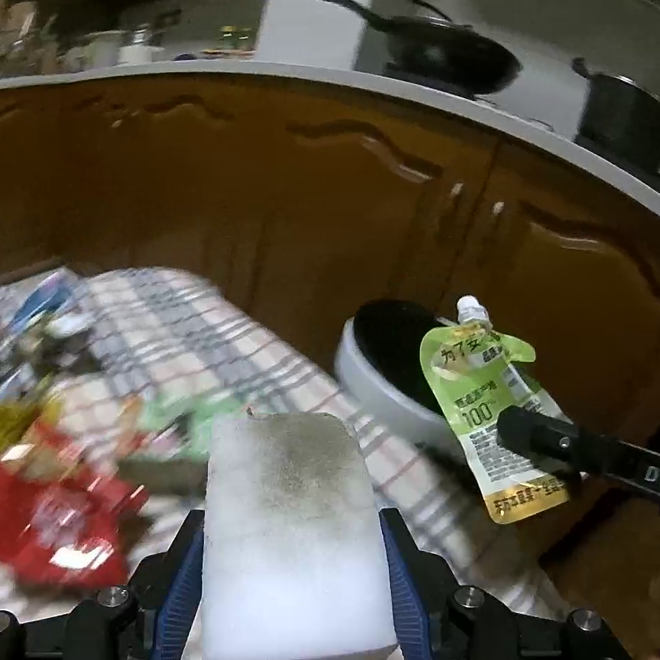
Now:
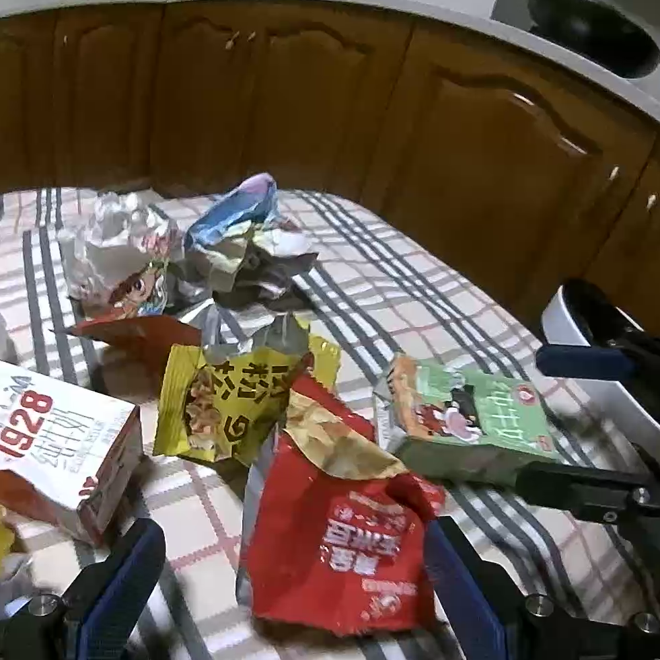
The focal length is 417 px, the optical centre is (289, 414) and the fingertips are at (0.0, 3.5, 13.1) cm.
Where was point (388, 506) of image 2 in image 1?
[66, 501]
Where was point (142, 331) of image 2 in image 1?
out of view
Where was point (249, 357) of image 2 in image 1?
out of view
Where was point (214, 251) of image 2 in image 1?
[21, 339]
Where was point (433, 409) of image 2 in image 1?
[146, 435]
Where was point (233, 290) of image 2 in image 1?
[43, 364]
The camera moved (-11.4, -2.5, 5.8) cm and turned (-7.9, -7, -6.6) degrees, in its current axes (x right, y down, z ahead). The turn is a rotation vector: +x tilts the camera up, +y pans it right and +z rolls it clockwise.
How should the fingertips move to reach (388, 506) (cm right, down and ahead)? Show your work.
In image 1: (66, 501)
Lens distortion: too large to triangulate
Estimated depth ≈ 12.8 cm
Right of the camera ≈ 3.2 cm
Down from the camera ≈ 3.0 cm
From the fingertips = (right, down, depth) − fingertips = (3.2, 3.0, 12.8) − (0.0, 3.5, 13.1) = (3.2, -0.5, -0.3) cm
Between the fingers? maybe
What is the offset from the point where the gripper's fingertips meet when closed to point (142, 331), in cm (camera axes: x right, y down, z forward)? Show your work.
In image 1: out of view, so can't triangulate
Estimated depth ≈ 16.5 cm
Right of the camera ≈ -6.2 cm
Down from the camera ≈ -3.5 cm
From the fingertips = (right, down, depth) − fingertips = (-6.2, -3.5, 16.5) − (0.0, 3.5, 13.1) = (-6.2, -7.0, 3.4) cm
Between the fingers? no
